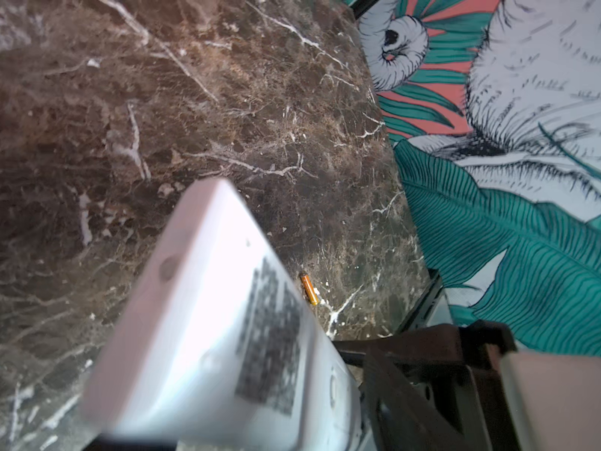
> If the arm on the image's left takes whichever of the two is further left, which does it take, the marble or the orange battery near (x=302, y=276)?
The marble
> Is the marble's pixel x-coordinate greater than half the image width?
No
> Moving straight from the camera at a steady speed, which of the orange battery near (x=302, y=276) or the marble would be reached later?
The orange battery
